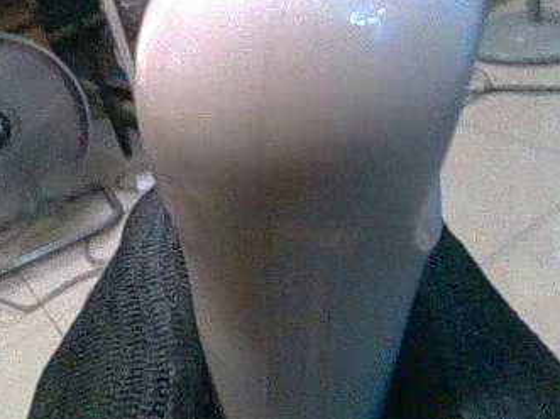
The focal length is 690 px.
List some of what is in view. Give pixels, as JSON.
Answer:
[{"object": "broom handle", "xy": [307, 195]}]

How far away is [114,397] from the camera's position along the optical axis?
61 mm

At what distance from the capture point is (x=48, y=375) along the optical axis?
0.249 ft

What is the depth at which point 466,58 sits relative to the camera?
0.214 feet

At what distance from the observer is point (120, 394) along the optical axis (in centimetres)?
6.1

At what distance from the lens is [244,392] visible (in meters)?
0.062

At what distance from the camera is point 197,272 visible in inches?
2.31

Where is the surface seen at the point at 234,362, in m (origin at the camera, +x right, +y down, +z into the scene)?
(-0.004, 0.013, 0.061)

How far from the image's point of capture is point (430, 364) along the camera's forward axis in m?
0.065

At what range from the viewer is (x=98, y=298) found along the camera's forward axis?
79 millimetres

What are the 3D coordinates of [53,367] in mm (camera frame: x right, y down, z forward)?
(-25, 18, 76)
